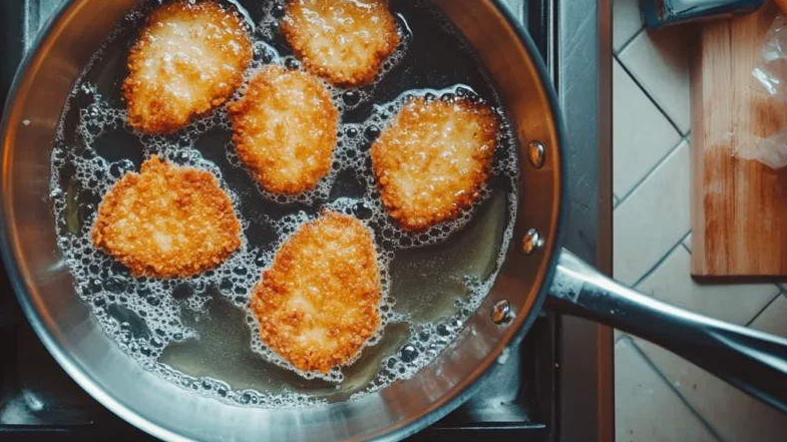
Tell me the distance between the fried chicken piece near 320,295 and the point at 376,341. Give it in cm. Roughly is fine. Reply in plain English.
Roughly 4 centimetres in a straight line.
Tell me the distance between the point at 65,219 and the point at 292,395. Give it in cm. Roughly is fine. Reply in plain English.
Roughly 15 centimetres in a straight line.
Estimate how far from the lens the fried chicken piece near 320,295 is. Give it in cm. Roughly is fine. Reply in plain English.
Approximately 56 centimetres.
